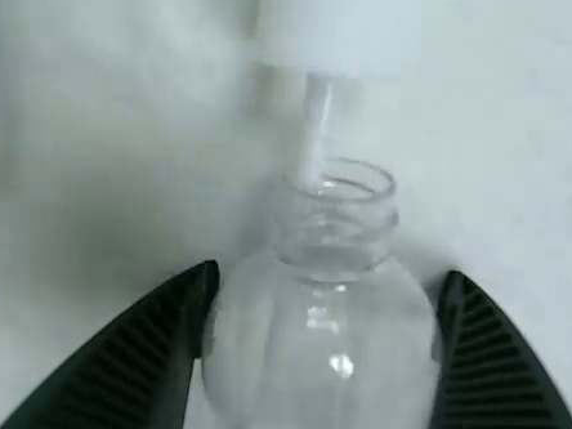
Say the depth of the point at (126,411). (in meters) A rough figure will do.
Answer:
0.09 meters
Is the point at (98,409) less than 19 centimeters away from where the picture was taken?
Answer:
Yes
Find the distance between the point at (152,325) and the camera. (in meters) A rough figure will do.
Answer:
0.11 meters
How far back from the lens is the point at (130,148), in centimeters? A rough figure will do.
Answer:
13 centimeters
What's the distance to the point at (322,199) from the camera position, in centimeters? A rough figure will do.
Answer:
13 centimeters
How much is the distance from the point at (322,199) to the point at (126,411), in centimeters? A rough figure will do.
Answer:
6 centimeters
